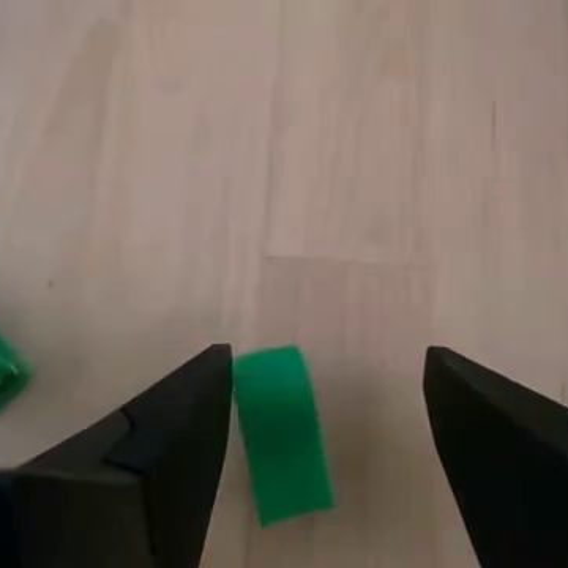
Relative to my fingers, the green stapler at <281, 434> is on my left.
